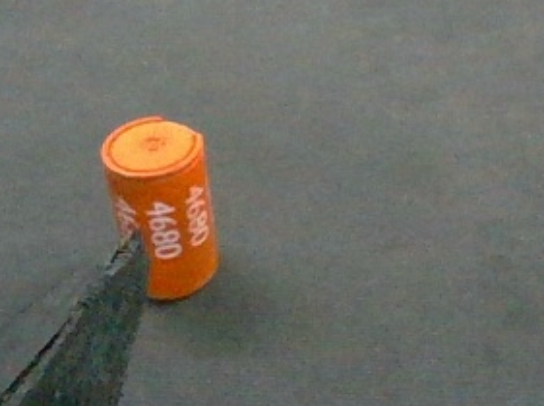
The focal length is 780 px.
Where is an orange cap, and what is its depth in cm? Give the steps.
Location: (163, 205)
Edges: (148, 116), (174, 298)
Span in pixels = √((174 − 148)² + (298 − 116)²) = 184 px
True span ≈ 9.0 cm
Distance from the camera = focal length × true span ÷ span in pixels = 780 × 9.0 ÷ 184 = 38.2 cm
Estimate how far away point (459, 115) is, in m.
0.534
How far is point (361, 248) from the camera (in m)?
0.418
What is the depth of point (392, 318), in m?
0.377
